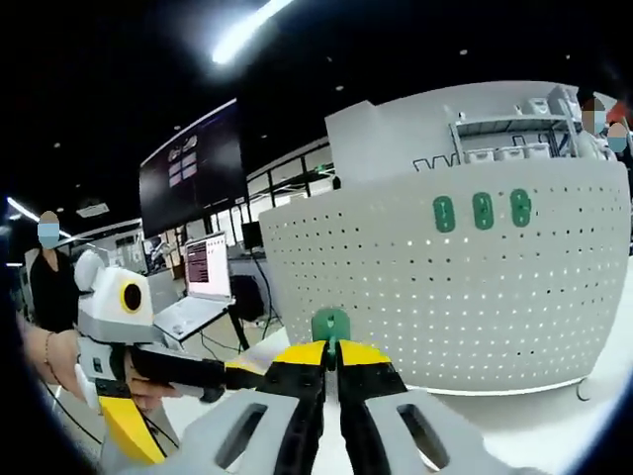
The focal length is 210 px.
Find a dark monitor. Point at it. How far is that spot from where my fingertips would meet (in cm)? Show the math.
Where the fingertips would meet: at (346, 327), depth ≈ 12.8 cm
Dark monitor: at (251, 230), depth ≈ 284.6 cm
Forward = object depth - fingertip depth = 284.6 - 12.8 = 271.8 cm
Right of the fingertips ≈ -111.5 cm
Down from the fingertips ≈ -23.3 cm
Total distance = √(forward² + right² + down²) = √(271.8² + (-111.5)² + (-23.3)²) = 294.7 cm
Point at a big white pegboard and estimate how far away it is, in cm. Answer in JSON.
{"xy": [438, 306], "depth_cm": 25.4}
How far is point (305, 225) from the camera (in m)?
0.369
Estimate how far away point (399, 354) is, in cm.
30.7
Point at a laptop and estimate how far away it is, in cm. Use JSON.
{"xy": [208, 301], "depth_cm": 67.5}
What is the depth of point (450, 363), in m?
0.252
